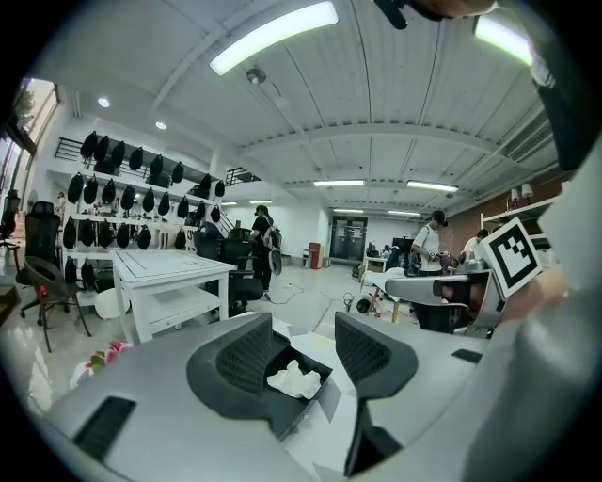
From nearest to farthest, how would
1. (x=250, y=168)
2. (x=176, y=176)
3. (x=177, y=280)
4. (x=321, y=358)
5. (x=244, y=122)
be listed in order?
(x=321, y=358), (x=177, y=280), (x=176, y=176), (x=244, y=122), (x=250, y=168)

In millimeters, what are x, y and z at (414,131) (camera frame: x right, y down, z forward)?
(1608, -1606, 1413)

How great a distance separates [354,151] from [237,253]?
9.164ft

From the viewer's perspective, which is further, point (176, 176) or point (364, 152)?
point (364, 152)

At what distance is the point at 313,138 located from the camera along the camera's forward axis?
203.9 centimetres

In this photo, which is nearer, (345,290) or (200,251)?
(200,251)

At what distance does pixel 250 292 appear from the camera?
1247mm

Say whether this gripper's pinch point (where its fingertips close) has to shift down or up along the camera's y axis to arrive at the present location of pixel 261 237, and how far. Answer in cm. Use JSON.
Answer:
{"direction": "up", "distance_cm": 13.6}

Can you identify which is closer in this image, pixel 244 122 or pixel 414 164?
pixel 244 122

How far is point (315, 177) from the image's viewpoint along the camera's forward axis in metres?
3.892

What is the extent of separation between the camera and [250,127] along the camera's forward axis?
6.787 feet

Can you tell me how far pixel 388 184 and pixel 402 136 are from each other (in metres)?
1.990

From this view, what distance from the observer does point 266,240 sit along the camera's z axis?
7.377 feet

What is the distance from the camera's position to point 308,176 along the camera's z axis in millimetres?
3912

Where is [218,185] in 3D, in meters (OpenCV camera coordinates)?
(-1.310, -0.892, 1.959)

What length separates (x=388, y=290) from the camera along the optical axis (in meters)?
0.181

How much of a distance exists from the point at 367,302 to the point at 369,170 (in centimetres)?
301.0

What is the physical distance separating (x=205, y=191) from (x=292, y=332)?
2307mm

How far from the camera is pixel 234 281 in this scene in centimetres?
113.9

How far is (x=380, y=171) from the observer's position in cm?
298.8

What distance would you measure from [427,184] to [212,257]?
3.920 meters

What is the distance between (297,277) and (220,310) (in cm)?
305.5

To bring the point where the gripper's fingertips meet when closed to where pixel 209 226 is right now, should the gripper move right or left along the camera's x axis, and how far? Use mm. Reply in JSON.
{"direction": "left", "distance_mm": 912}

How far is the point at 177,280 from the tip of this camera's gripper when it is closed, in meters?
0.699

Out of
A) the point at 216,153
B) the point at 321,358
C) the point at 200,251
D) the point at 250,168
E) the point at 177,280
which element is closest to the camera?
the point at 321,358

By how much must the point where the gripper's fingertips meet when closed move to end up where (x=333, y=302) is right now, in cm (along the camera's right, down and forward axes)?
(52.6, 97.9, 220.8)

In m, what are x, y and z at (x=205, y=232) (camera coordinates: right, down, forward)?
(-0.887, -0.090, 1.158)
